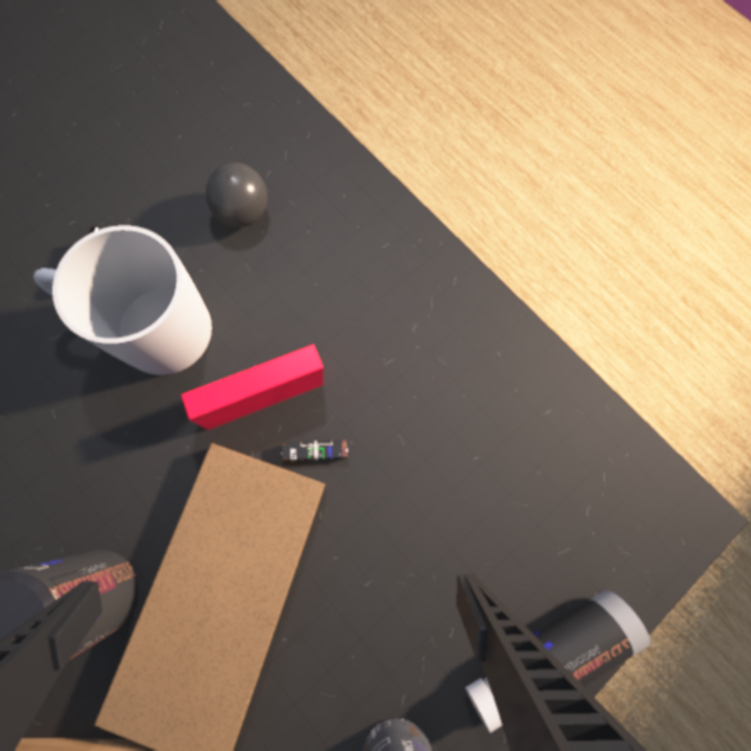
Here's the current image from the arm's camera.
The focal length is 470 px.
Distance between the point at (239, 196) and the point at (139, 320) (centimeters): 15
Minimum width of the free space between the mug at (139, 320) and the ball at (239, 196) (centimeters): 7
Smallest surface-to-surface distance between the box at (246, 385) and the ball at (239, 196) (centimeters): 14
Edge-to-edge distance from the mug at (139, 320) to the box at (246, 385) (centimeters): 4
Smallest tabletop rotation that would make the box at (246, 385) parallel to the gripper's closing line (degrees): 21
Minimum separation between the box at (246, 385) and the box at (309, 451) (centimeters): 4
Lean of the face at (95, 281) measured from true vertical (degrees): 1
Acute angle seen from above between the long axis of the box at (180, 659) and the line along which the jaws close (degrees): 70
